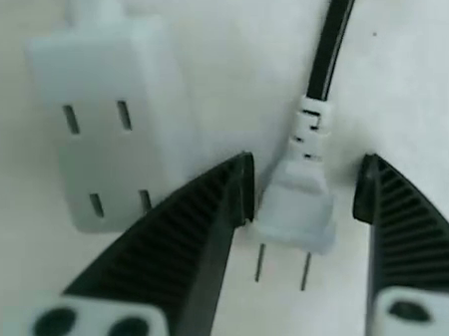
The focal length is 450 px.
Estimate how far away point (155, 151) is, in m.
0.123
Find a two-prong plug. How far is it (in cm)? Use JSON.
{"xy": [299, 209], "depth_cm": 13.4}
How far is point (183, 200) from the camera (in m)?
0.111
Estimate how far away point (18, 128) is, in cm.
13.6
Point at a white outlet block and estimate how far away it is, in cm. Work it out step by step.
Position in the image: (106, 135)
Endpoints: (49, 125), (185, 86)
Size in the image = sqrt((185 - 49)^2 + (125 - 86)^2) = 141 px
Real size: about 3.7 cm
Depth = focal length * real size / size in the image = 450 * 3.7 / 141 = 11.8 cm
